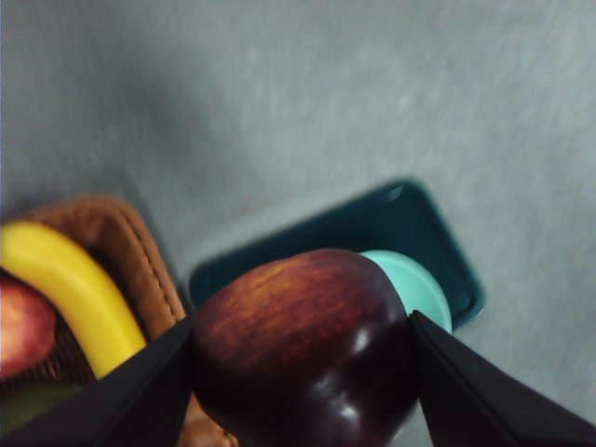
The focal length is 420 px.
Q: If the end effector travels 30 centimeters straight along where it's pointed, does it stop short of the banana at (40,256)?
A: no
Q: Tell me the sideways distance I'd have to cover to line up with the banana.
A: 18.0 centimeters to the left
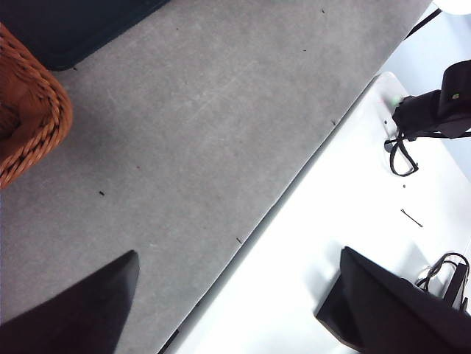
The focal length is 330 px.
Q: If the end effector travels 9.1 centimeters straight along where it's pointed, does it stop short of the brown wicker basket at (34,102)?
A: yes
Q: Tell me the sideways distance I'd have to cover to line up with the brown wicker basket.
A: 16.2 centimeters to the left
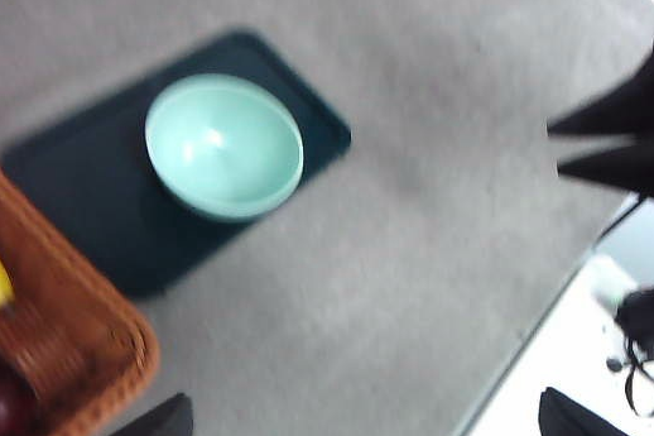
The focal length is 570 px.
Q: If the end effector travels 14 centimeters straight along where it's pointed, does it stop short of the brown wicker basket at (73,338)?
A: yes
Q: Tell me the sideways distance I'd have to cover to line up with the bowl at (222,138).
A: 13.0 centimeters to the left
